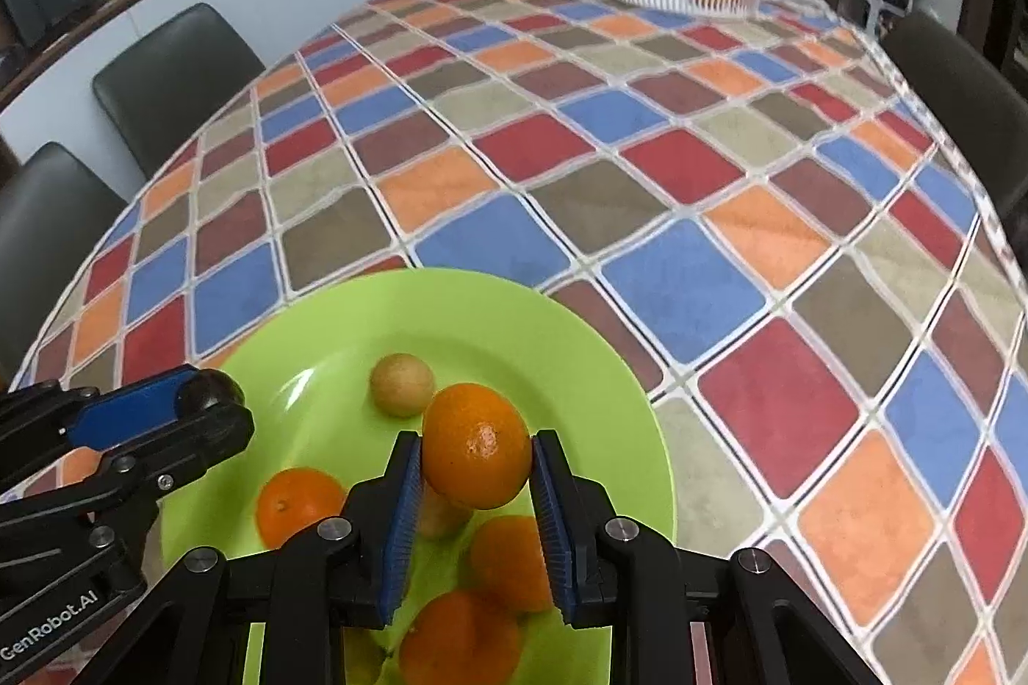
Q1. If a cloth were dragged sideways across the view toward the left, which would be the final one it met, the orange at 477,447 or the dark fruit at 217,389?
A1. the dark fruit

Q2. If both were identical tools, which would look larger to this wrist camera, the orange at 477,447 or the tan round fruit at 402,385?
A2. the orange

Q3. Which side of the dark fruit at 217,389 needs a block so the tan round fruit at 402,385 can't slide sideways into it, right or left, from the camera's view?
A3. right

